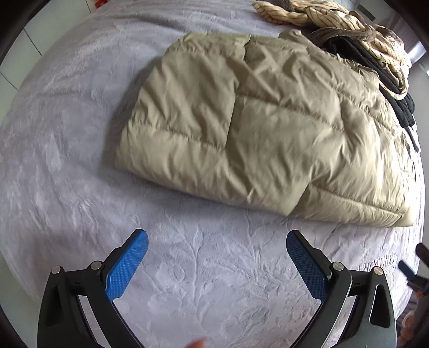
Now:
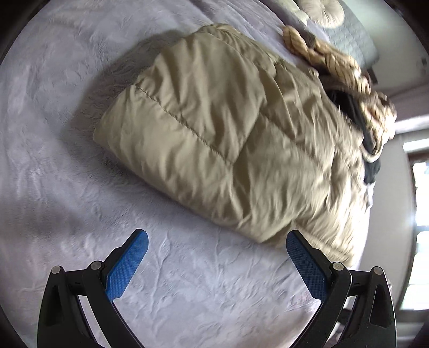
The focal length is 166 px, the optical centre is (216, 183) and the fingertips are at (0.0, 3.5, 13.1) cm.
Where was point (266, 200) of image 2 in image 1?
[264, 170]
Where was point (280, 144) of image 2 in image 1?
[263, 114]
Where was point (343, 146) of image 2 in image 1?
[347, 89]
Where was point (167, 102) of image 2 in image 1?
[156, 121]
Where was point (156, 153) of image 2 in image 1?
[159, 162]
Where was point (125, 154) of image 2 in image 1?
[139, 170]
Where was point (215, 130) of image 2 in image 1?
[201, 126]
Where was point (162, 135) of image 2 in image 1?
[159, 147]
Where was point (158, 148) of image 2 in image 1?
[159, 157]
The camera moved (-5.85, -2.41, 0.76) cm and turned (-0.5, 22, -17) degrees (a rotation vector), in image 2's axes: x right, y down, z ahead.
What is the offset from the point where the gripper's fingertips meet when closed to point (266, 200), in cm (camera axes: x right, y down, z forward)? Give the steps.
Match in image 1: (264, 170)
Lens distortion: small
With the camera's turn undone = (264, 170) rotated by (0.5, -22, 17) degrees = (202, 174)
Shift in x = 202 − 266 = -64 px
Pixels from centre = 202 − 216 = -14 px
Depth = (focal length × move right − pixels from centre × move ahead) / shift = (166 × (-5.85) − (-14) × 0.76) / (-64) = (-971.1 − (-10.64)) / (-64) = -960.46 / (-64) = 15.0 cm
Right of the camera ≈ 4.7 cm
Down from the camera ≈ 1.7 cm
From the fingertips = (right, down, depth) − fingertips = (4.7, 1.7, 15.0) − (0.0, 3.5, 13.1) = (4.7, -1.8, 1.9) cm
Is that point where the fingertips would close? no
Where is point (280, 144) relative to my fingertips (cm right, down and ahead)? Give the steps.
Match in image 1: (263, 114)
Lens distortion: small
With the camera's turn undone = (263, 114) rotated by (0.5, -22, 17) degrees = (216, 123)
Shift in x = 216 − 280 = -64 px
Pixels from centre = 216 − 216 = 0 px
Depth = (focal length × move right − pixels from centre × move ahead) / shift = (166 × (-5.85) − 0 × 0.76) / (-64) = (-971.1 − 0) / (-64) = -971.1 / (-64) = 15.2 cm
Right of the camera ≈ 6.3 cm
Down from the camera ≈ -3.8 cm
From the fingertips = (right, down, depth) − fingertips = (6.3, -3.8, 15.2) − (0.0, 3.5, 13.1) = (6.3, -7.3, 2.1) cm
Is that point where the fingertips would close? no
